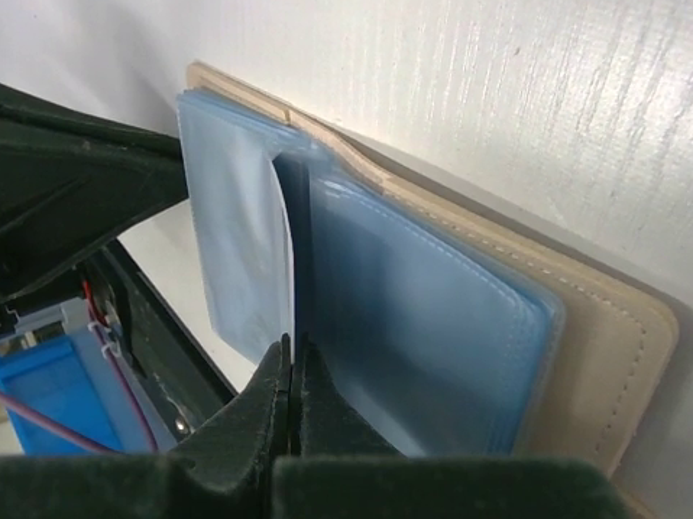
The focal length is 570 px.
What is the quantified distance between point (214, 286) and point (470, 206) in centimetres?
12.0

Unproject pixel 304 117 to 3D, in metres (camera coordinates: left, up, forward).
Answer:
(0.010, 0.035, 0.140)

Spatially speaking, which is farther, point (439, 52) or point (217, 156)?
point (217, 156)

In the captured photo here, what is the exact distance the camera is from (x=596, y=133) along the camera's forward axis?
3.32 inches

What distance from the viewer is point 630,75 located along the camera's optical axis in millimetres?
78

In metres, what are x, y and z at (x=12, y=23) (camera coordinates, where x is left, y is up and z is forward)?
(0.235, 0.166, 0.391)

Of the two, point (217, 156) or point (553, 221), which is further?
point (217, 156)

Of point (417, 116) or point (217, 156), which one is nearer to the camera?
point (417, 116)

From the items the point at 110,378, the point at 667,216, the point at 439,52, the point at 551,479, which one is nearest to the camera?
the point at 551,479

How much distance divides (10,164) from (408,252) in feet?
0.438

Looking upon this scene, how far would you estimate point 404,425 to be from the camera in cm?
13.7

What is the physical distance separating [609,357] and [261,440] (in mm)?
58

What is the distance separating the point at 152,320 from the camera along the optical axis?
0.356 m

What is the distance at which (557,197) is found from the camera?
93 millimetres

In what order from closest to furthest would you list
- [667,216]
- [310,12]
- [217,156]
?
[667,216], [310,12], [217,156]

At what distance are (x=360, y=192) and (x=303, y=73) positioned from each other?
0.114 ft

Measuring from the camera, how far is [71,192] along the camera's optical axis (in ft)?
0.606

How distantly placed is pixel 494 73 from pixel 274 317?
0.109m

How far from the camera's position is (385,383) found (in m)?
0.138

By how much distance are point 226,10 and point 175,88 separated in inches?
2.11

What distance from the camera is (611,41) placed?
78mm

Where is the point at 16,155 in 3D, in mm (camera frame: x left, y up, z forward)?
(101, 32, 169)

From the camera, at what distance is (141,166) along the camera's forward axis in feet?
0.609
